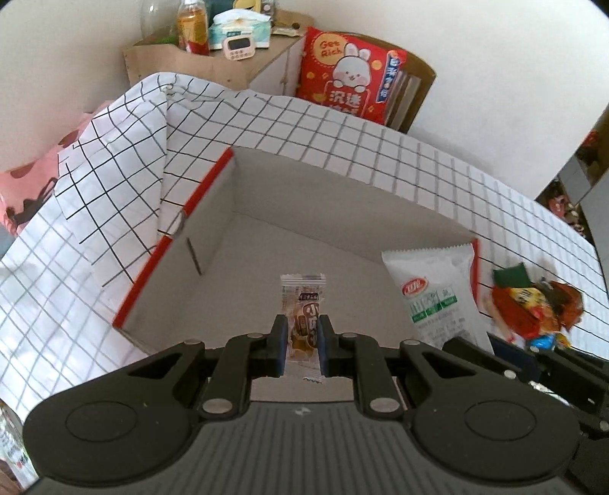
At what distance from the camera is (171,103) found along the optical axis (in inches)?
16.45

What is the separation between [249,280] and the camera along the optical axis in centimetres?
31.3

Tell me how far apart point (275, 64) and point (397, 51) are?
473 millimetres

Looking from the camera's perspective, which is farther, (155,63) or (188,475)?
(155,63)

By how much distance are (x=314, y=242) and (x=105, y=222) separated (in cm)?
28.6

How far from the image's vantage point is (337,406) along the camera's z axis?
0.199 feet

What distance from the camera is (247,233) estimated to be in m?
0.341

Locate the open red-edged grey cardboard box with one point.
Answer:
[266, 262]

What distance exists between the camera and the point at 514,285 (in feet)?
1.153

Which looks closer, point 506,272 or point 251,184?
point 251,184

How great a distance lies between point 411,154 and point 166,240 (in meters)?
0.440

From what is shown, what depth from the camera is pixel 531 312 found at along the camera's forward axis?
0.267 metres

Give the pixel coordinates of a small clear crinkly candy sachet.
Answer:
[303, 304]

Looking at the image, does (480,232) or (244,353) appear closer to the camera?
(244,353)

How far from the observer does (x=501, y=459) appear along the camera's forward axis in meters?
0.033

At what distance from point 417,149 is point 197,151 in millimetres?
394

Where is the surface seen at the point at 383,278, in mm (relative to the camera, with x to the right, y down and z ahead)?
(99, 30, 333)

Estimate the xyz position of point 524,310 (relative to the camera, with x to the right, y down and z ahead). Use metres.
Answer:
(0.287, 0.073, 0.279)

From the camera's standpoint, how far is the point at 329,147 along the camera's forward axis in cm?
44.6
